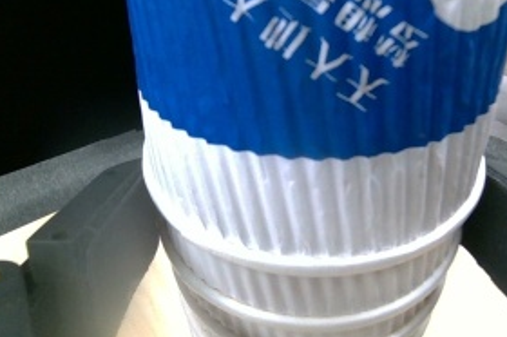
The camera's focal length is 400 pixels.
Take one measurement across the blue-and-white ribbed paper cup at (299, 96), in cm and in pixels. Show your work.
Real span ≈ 4.7 cm
Edge pixels: (142, 96), (495, 96)
Span in pixels = 495 - 142 = 353 px
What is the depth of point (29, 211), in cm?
123.2
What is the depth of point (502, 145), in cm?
151.2
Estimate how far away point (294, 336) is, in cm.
6.7
